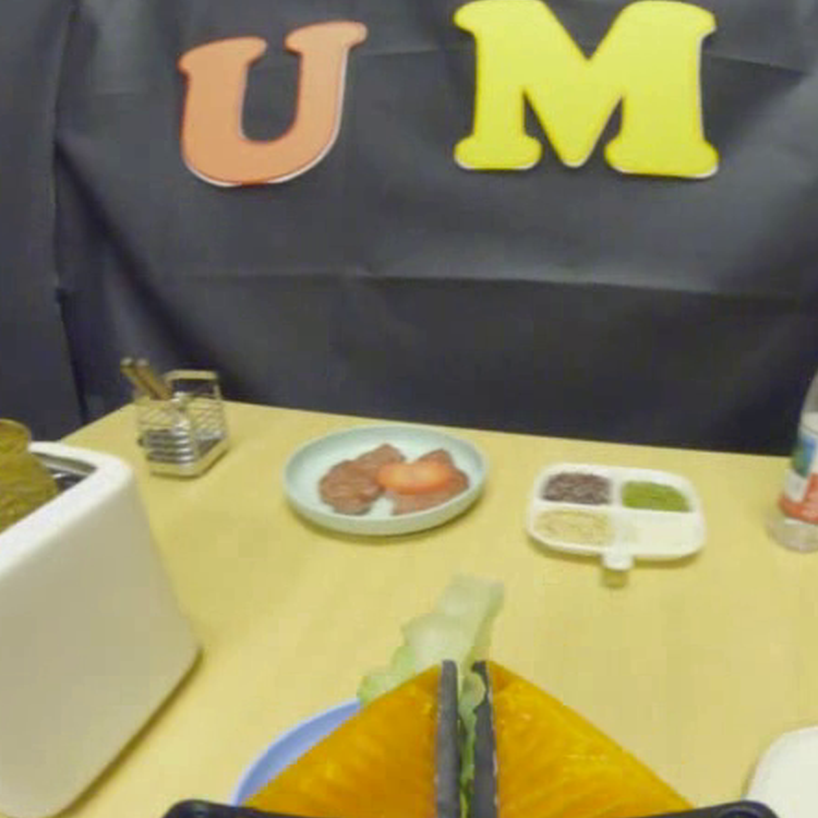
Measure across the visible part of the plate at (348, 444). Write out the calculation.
Physical size ≈ 20.7 cm
Edge pixels: (283, 480), (484, 480)
Size in the image = 484 - 283 = 201 px
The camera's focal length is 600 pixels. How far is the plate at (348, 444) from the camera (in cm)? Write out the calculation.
Distance = focal length · physical size / size in the image = 600 · 20.7 / 201 = 61.8 cm
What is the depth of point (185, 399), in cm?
58.9
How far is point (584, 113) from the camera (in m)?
0.715
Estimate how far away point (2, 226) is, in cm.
69.5
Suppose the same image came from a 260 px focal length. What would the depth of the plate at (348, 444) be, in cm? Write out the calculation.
Distance = focal length · physical size / size in the image = 260 · 20.7 / 201 = 26.8 cm
